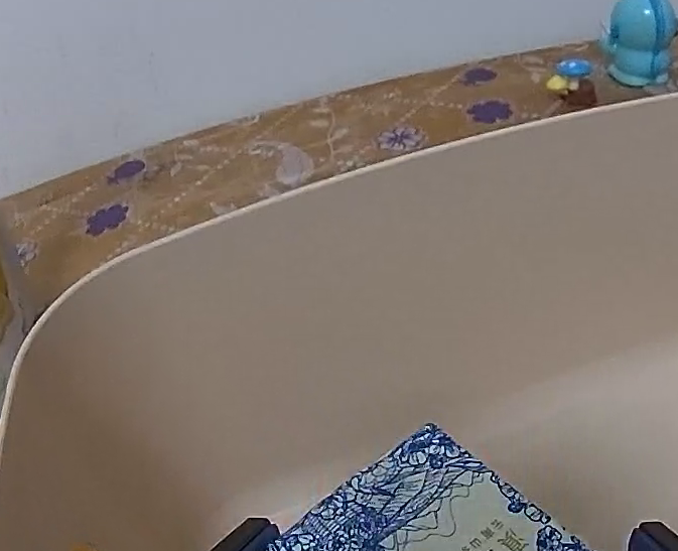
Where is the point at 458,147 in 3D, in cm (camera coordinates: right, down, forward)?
(3.4, -3.7, 21.3)

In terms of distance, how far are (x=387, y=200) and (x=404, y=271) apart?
25 mm

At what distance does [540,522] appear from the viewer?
0.131 meters

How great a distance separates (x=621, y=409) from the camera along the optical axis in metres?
0.267

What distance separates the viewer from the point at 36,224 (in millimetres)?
469

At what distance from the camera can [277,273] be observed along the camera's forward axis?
21.8 centimetres

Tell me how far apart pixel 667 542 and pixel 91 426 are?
0.150 meters

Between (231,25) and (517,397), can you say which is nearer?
(517,397)

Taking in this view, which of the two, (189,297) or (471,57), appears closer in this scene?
(189,297)

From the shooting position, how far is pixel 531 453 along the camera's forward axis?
26.1cm

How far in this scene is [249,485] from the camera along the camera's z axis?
0.257 m

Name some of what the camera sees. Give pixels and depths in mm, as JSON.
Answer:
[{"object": "beige plastic tub", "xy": [361, 219], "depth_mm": 216}, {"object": "blue figurine", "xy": [640, 32], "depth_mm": 447}]

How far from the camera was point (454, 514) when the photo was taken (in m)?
0.135

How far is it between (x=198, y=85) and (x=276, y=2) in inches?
3.03

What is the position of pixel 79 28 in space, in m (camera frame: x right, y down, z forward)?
(-0.174, -0.164, 0.459)

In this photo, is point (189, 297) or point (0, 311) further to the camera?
point (0, 311)

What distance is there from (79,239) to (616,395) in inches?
12.79

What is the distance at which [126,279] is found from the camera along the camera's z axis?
201mm
